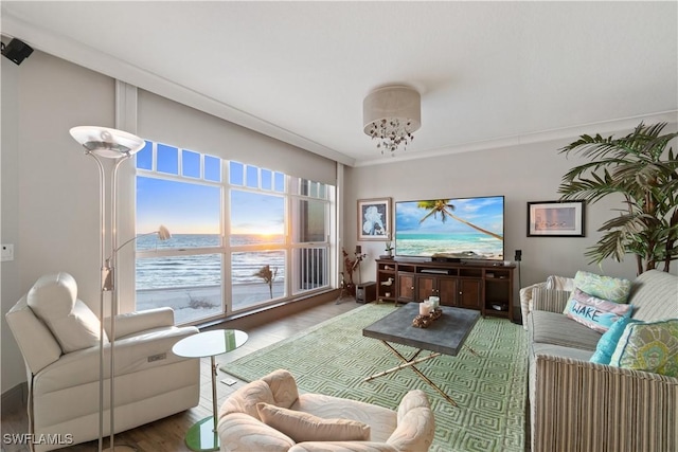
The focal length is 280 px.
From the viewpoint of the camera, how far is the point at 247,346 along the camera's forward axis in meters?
3.04

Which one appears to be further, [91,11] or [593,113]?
[593,113]

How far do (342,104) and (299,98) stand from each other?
474 millimetres

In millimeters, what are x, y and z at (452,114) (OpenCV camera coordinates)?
(1363, -1332, 3348)

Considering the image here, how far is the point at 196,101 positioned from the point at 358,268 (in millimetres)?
3968

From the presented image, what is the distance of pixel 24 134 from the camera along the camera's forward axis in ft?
6.75

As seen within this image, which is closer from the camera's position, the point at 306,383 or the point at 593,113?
the point at 306,383

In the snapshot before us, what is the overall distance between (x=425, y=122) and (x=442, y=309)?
230 centimetres

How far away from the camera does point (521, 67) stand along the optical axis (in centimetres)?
234

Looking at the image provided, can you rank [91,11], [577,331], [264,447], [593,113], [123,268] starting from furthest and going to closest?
1. [593,113]
2. [123,268]
3. [577,331]
4. [91,11]
5. [264,447]

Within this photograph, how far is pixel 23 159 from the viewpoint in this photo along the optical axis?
2055mm

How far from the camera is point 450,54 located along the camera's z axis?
2.18 meters

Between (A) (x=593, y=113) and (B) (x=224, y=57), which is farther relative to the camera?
(A) (x=593, y=113)

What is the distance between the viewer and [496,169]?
171 inches

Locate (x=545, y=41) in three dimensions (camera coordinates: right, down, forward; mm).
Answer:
(1485, -1329, 2016)

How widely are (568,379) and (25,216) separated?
139 inches

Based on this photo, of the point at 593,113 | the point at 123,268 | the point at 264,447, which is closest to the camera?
the point at 264,447

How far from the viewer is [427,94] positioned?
2842 millimetres

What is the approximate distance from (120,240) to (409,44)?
294 cm

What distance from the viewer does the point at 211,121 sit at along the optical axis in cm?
327

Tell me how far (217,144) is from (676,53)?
421cm

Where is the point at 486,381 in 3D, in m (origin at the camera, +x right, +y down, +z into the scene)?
(1.21, 1.28, 2.29)

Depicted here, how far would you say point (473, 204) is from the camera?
169 inches
